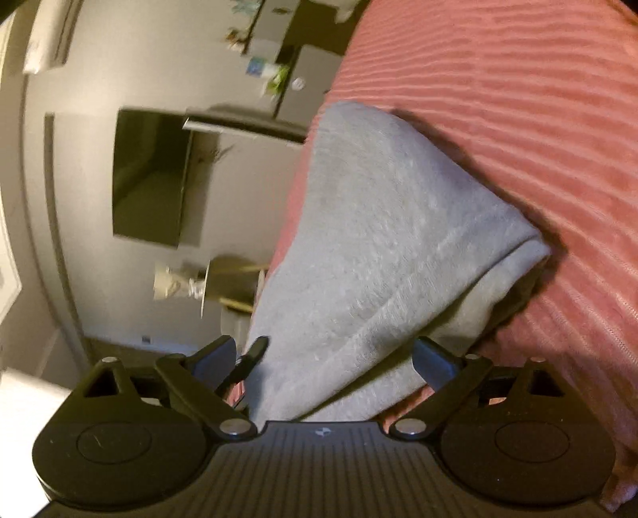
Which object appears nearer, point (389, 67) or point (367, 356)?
point (367, 356)

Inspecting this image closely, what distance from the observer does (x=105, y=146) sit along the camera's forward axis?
1.376 metres

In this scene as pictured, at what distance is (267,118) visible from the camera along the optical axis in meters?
1.511

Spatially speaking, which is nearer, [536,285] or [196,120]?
[536,285]

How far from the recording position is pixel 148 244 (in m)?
1.951

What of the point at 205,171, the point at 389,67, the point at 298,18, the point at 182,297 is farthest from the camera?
the point at 182,297

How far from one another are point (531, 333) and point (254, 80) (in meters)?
1.715

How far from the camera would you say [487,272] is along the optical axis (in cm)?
11.1

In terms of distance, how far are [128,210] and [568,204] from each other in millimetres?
2218

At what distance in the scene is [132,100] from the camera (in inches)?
49.14

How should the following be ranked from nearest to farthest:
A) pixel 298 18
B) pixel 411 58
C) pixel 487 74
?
pixel 487 74 < pixel 411 58 < pixel 298 18

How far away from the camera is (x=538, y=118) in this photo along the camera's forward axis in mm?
123

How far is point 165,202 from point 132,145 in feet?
1.535

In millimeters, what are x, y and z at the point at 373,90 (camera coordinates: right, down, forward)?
(61, -233, 327)

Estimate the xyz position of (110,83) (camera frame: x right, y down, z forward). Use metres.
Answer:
(-1.287, -1.110, 1.122)

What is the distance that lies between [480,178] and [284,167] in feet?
5.959

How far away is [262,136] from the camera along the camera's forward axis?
55.79 inches

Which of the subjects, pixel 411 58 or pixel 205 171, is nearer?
pixel 411 58

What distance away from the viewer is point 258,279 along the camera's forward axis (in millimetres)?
2304

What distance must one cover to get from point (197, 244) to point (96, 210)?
0.866 meters

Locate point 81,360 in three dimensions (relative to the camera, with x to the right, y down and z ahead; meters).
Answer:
(-2.738, 1.010, 2.308)

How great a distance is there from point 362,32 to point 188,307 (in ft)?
8.480

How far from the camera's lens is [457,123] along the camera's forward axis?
190 millimetres
